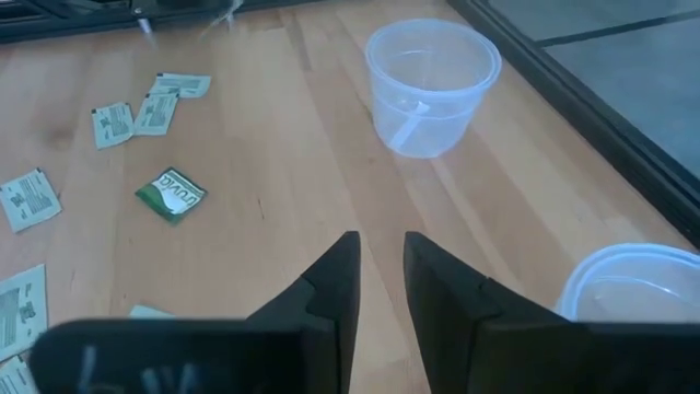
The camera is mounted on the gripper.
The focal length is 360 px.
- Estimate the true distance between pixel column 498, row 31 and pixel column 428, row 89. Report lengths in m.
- 0.193 metres
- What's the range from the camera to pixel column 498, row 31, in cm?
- 44.4 centimetres
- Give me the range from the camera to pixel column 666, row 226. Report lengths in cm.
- 28.5 centimetres
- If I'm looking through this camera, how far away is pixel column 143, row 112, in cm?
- 36.5 centimetres
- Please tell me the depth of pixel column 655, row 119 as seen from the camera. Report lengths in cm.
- 163.1 centimetres
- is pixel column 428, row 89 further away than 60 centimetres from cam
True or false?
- False
